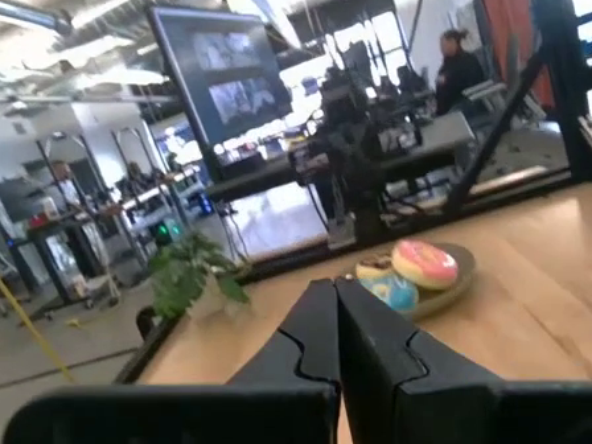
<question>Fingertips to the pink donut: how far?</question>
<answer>The gap is 0.432m.</answer>
